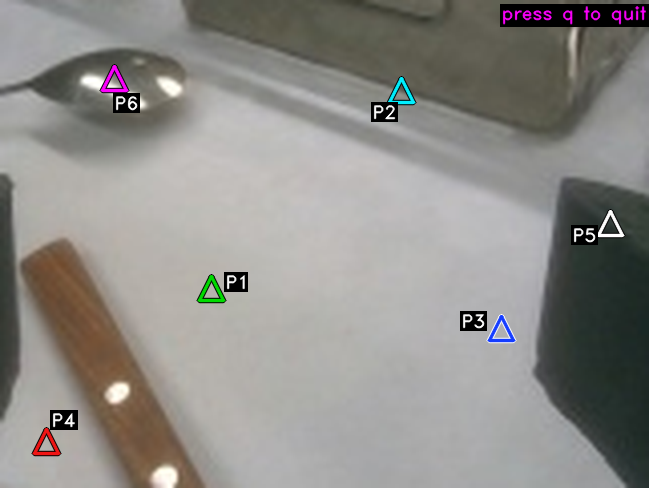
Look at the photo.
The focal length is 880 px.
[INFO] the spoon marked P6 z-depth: 28.0 cm
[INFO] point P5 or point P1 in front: point P5
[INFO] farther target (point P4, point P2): point P2
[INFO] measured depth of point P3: 21.9 cm
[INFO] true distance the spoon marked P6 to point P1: 8.8 cm
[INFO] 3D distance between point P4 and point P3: 11.3 cm
